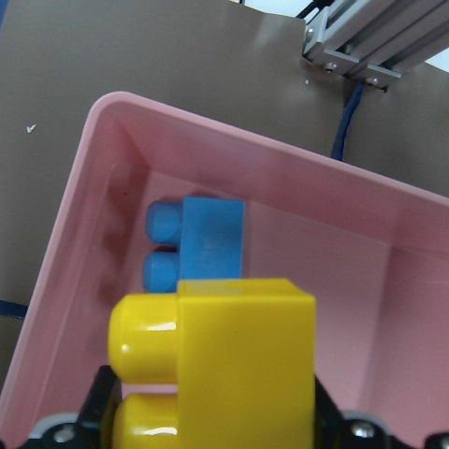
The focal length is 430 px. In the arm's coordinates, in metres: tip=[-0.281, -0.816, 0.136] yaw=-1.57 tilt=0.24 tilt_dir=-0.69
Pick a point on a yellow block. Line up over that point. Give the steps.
Yellow block: at (233, 340)
Going straight down, the gripper lands at: (208, 381)
Gap right in the image ~ -0.003 m
Gap up in the image ~ 0.023 m
Image right, in the arm's axes = (cos(yaw), sin(yaw)) = (cos(-1.57), sin(-1.57)) = (0.001, -1.000)
Image up, in the arm's axes = (-sin(yaw), cos(yaw)) = (1.000, 0.001)
Move = gap right * image right + gap up * image up = -0.003 * (0.001, -1.000) + 0.023 * (1.000, 0.001) = (0.023, 0.003) m
Target = tip + move = (-0.281, -0.816) + (0.023, 0.003) = (-0.258, -0.813) m
Length of the move = sqrt(0.023**2 + 0.003**2) = 0.023 m
Lined up already (within 0.02 m)? 0.023 >= 0.02, so no
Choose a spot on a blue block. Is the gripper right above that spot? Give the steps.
Blue block: at (204, 226)
Going straight down, the gripper lands at: (208, 381)
Gap right in the image ~ 0.020 m
Gap up in the image ~ 0.064 m
Image right, in the arm's axes = (cos(yaw), sin(yaw)) = (cos(-1.57), sin(-1.57)) = (0.001, -1.000)
Image up, in the arm's axes = (-sin(yaw), cos(yaw)) = (1.000, 0.001)
Move = gap right * image right + gap up * image up = 0.020 * (0.001, -1.000) + 0.064 * (1.000, 0.001) = (0.064, -0.020) m
Target = tip + move = (-0.281, -0.816) + (0.064, -0.020) = (-0.217, -0.836) m
Length of the move = sqrt(0.064**2 + (-0.020)**2) = 0.067 m
Lined up (within 0.02 m)? 0.067 >= 0.02, so no
